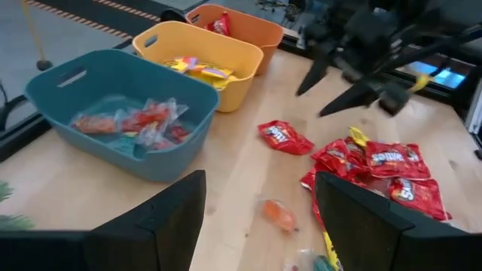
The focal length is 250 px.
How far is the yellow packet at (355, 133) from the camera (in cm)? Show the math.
Actual size ≈ 4.0 cm
Edges: (349, 127), (366, 145)
Size in the image = √((366 − 349)² + (145 − 127)²) = 25 px
Depth = focal length × actual size / size in the image = 250 × 4.0 / 25 = 40.0 cm
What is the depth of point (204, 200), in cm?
10.0
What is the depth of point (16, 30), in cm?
203.9
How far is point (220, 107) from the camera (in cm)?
41.8
